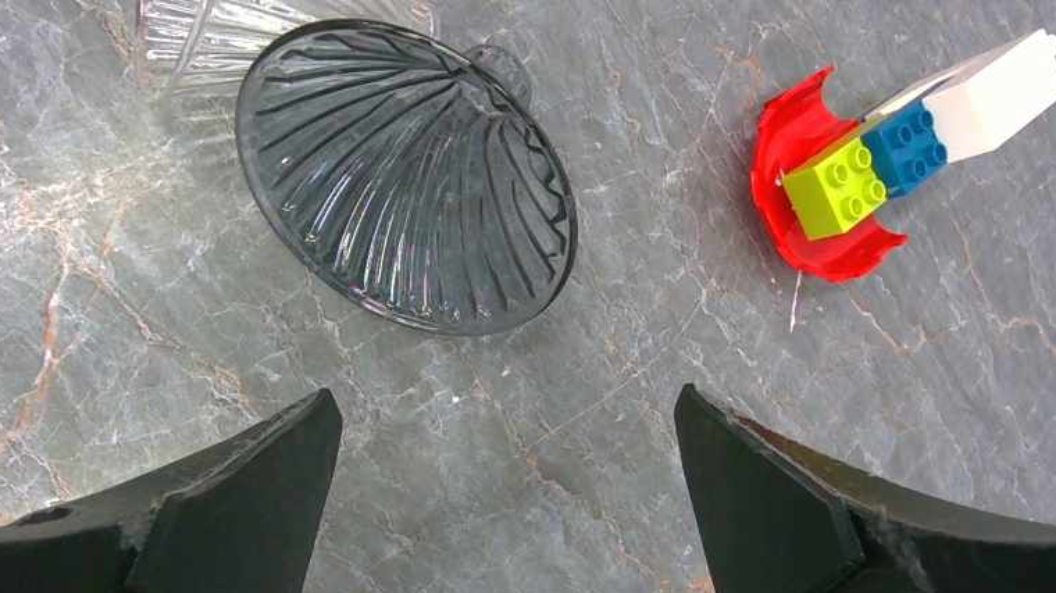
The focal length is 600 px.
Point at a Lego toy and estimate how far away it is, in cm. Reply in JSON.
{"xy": [910, 156], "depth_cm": 26.0}
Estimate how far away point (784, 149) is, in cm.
27.8
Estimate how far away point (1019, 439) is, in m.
0.375
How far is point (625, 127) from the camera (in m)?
0.273
